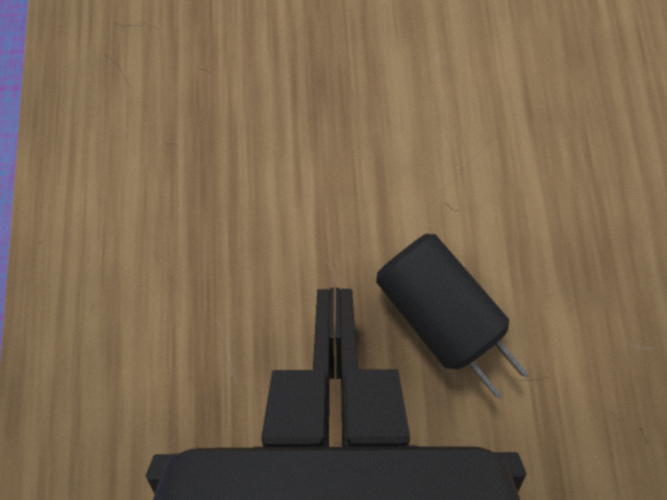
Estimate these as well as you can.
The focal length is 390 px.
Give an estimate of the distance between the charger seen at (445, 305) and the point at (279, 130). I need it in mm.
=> 113mm
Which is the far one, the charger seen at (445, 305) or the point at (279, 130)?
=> the point at (279, 130)
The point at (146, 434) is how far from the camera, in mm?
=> 174mm
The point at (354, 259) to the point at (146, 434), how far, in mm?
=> 121mm
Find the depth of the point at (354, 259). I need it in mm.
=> 176mm
